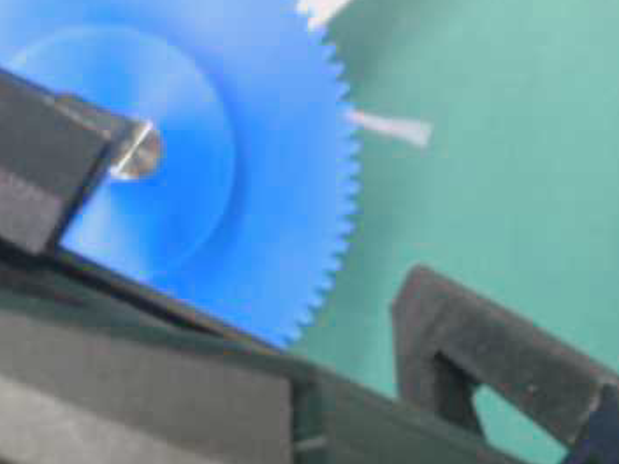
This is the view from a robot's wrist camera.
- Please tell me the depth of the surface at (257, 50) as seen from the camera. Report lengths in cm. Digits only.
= 27.8
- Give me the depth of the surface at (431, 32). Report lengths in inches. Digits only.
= 11.8
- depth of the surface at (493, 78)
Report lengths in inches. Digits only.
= 11.9
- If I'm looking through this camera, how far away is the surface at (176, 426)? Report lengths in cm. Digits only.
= 9.5
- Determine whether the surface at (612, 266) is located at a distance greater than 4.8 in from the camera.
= yes
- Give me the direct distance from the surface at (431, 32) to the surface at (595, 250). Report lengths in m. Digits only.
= 0.071
